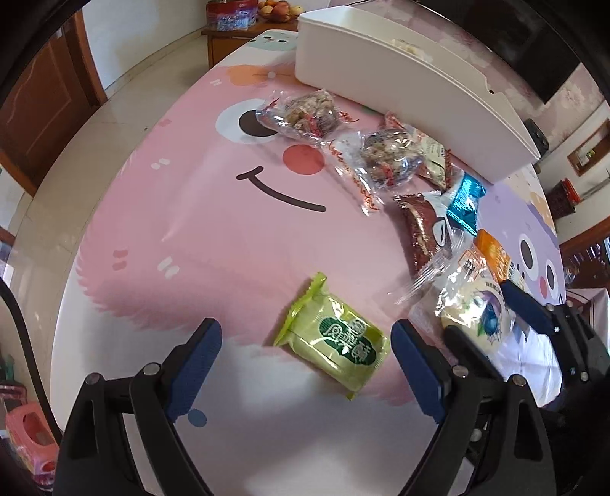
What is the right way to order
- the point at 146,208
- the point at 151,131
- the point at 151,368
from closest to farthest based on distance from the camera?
the point at 151,368 < the point at 146,208 < the point at 151,131

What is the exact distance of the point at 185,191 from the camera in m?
0.151

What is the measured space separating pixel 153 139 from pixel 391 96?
0.772 ft

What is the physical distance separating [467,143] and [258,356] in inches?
11.35

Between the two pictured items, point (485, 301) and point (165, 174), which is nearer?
point (485, 301)

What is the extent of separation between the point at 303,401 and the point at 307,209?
0.126 m

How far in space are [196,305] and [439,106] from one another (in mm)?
275

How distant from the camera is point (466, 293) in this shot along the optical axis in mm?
127

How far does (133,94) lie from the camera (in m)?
1.026

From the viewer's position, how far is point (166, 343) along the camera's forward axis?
0.118 m

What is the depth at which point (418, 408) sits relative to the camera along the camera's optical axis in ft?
0.422

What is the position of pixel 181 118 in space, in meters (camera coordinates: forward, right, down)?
(0.173, -0.117, -0.134)

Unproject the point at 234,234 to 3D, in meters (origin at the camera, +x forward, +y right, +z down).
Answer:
(0.147, -0.044, -0.016)

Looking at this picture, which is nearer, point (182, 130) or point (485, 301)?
point (485, 301)

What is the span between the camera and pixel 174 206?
0.479 ft

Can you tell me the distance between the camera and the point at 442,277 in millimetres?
133

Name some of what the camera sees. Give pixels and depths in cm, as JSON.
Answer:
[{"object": "green packet", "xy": [336, 340], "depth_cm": 12.0}, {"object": "tabletop", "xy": [191, 229], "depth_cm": 14.3}]

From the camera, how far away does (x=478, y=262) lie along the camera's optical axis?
0.443 ft
